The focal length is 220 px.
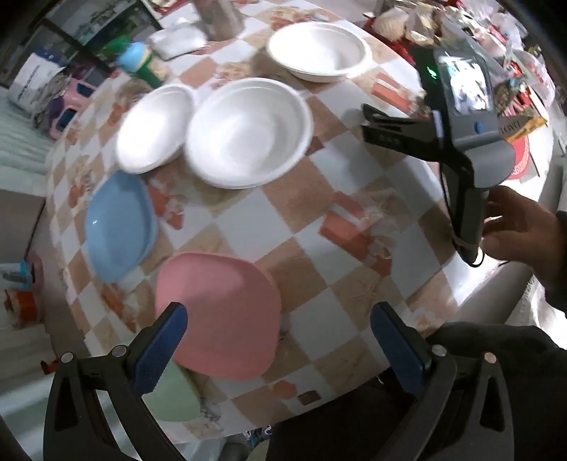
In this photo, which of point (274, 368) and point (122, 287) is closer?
point (274, 368)

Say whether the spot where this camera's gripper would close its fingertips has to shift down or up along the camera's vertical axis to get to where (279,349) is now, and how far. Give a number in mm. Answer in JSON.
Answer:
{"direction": "down", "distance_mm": 84}

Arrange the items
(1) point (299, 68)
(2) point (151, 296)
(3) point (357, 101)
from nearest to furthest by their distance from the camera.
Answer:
(1) point (299, 68) → (3) point (357, 101) → (2) point (151, 296)

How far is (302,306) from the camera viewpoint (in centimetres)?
22.0

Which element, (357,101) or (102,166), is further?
(102,166)

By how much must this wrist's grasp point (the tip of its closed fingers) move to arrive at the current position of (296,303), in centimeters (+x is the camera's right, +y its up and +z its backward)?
(1.9, -3.0, -9.1)

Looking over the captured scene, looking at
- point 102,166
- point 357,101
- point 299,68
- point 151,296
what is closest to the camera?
point 299,68

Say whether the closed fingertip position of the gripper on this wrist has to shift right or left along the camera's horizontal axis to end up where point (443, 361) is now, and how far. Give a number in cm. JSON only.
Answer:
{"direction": "right", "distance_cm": 6.2}

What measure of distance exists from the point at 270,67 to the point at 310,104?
0.299 feet

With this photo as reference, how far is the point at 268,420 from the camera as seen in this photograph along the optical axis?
0.712 feet

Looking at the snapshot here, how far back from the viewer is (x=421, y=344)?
0.066m

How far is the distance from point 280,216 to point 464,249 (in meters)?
0.206

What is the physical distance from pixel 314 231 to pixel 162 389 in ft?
0.996

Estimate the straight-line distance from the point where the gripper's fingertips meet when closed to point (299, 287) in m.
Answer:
0.094

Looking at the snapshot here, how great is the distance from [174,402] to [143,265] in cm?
20.4

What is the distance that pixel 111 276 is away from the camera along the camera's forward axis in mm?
234

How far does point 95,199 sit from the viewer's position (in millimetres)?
234

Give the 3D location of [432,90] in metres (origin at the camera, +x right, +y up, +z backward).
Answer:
(0.112, 0.110, -0.099)

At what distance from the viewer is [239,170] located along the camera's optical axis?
0.228 meters

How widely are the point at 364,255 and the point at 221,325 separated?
0.174 m

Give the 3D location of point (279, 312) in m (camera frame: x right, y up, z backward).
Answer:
(0.001, -0.066, -0.198)

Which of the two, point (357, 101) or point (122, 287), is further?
point (122, 287)

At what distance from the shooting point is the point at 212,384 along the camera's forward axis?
0.750ft

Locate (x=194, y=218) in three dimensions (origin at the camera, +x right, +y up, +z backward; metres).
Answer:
(-0.097, 0.027, -0.238)

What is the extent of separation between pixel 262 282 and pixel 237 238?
0.054m

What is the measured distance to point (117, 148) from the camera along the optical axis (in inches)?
8.16

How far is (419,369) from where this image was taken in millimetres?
56
